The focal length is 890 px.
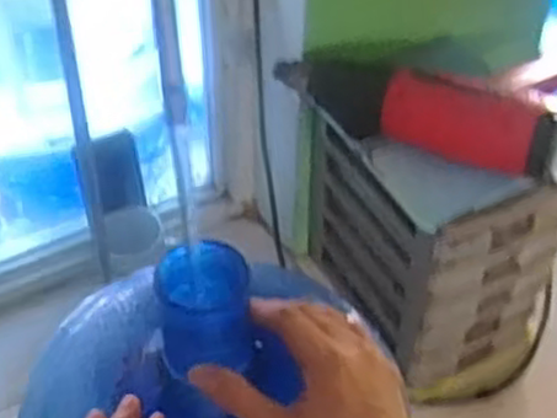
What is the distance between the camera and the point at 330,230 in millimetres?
1032

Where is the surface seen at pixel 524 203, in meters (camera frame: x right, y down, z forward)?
(0.219, -0.005, 0.818)

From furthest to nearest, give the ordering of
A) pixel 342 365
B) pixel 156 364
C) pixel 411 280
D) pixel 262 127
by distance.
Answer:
1. pixel 262 127
2. pixel 411 280
3. pixel 156 364
4. pixel 342 365

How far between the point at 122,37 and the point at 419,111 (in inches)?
16.89

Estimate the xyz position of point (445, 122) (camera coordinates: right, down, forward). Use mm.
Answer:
(148, -77, 805)

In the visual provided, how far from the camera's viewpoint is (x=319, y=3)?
0.96 meters

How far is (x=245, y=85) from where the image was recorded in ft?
3.30

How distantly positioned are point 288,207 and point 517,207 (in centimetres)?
28.4

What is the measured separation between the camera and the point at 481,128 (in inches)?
31.11

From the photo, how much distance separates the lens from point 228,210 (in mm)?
1167

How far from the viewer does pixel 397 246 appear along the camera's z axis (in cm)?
88.3

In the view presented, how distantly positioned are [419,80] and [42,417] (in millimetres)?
445

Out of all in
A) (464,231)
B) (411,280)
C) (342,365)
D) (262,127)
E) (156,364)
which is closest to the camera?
(342,365)

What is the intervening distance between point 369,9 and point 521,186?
0.901ft

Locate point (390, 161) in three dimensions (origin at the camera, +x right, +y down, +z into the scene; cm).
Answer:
(10.2, -4.4, 82.6)

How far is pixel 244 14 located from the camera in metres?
0.93

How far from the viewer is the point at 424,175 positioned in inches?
31.92

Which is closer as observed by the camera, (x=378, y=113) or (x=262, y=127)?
(x=378, y=113)

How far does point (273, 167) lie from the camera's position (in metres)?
1.00

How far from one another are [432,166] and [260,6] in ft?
0.83

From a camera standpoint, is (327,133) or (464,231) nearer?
(464,231)

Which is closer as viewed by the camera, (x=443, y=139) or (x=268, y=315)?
(x=268, y=315)

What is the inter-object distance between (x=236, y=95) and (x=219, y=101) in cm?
3.1
